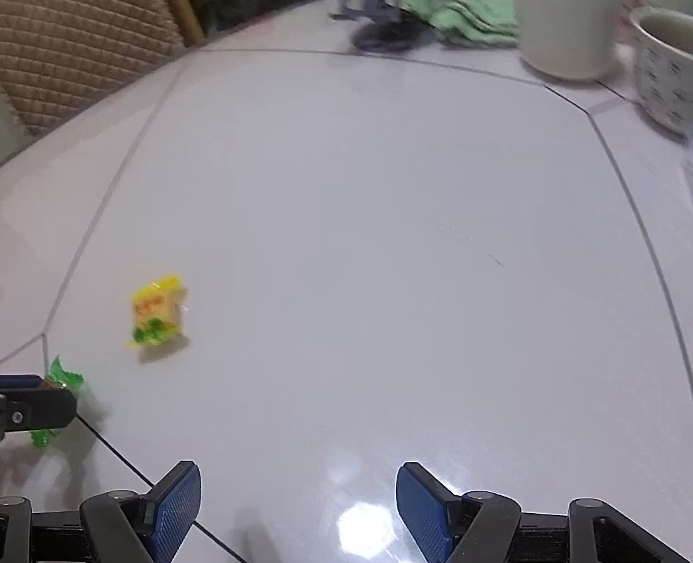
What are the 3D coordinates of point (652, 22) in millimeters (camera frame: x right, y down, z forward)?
(219, -191, 269)

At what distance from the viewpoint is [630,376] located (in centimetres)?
19.2

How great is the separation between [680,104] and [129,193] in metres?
0.399

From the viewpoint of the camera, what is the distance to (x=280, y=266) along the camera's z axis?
0.272 metres

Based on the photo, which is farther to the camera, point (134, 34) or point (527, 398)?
point (134, 34)

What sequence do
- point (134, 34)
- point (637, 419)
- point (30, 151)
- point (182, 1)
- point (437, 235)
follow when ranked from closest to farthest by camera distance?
point (637, 419), point (437, 235), point (30, 151), point (182, 1), point (134, 34)

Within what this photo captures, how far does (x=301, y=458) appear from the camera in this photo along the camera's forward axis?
0.200m

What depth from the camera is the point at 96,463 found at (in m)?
0.216

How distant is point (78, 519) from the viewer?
7.6cm

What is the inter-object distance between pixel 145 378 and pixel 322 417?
101 millimetres

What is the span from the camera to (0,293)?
12.81 inches

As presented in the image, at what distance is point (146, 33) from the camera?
950 millimetres

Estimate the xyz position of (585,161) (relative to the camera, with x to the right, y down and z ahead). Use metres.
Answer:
(0.150, -0.079, 0.280)

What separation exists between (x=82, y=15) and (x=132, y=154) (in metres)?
0.768

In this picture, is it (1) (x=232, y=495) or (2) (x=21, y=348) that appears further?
(2) (x=21, y=348)

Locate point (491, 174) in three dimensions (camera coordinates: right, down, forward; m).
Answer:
(0.087, -0.066, 0.286)

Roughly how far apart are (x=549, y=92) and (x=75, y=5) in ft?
3.280

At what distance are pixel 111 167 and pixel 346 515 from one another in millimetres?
352

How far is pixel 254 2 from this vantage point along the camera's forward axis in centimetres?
118.0

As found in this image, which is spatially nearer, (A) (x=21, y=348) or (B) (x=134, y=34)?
(A) (x=21, y=348)

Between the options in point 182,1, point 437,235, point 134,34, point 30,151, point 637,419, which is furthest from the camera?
point 134,34

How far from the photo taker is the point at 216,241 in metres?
0.296

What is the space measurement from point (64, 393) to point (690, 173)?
1.217ft
